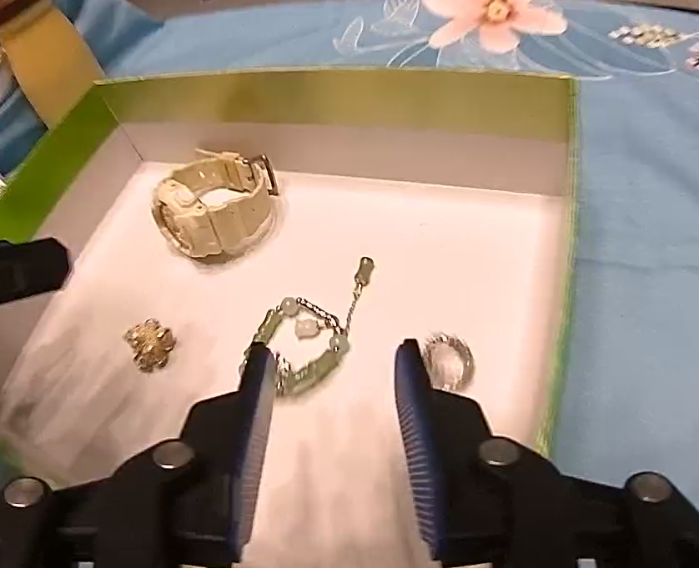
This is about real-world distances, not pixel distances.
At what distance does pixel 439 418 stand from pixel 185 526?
0.051 meters

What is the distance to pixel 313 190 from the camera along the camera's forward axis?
279 millimetres

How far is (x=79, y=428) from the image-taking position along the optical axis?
0.745 ft

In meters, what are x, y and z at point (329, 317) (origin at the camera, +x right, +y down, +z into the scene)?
(-0.009, 0.015, 0.230)

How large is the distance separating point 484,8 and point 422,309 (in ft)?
0.868

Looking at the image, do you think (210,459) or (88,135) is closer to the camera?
(210,459)

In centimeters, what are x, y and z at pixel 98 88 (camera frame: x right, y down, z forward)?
(-15.7, -11.8, 27.6)

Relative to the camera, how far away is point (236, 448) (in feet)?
0.286

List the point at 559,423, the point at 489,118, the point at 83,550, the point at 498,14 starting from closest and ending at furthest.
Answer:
the point at 83,550 < the point at 559,423 < the point at 489,118 < the point at 498,14

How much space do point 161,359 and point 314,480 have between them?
9.7cm

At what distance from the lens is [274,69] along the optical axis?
0.750 ft

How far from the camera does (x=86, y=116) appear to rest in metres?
0.275

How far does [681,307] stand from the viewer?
0.195 m

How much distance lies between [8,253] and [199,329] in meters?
0.115

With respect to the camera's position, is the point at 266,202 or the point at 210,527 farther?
the point at 266,202

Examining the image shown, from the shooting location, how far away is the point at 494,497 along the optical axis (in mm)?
77

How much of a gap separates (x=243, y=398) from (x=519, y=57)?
309 millimetres

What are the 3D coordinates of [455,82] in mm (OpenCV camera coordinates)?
(45, -84, 203)

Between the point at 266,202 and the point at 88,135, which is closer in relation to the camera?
the point at 266,202

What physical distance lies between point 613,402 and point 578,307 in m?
0.046

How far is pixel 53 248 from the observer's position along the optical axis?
0.519 feet

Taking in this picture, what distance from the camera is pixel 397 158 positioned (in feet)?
0.832

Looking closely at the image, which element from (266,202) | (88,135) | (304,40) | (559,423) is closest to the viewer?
(559,423)
